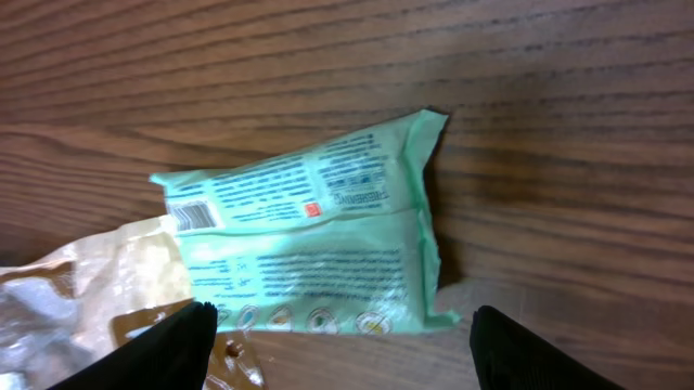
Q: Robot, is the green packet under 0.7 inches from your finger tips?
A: nope
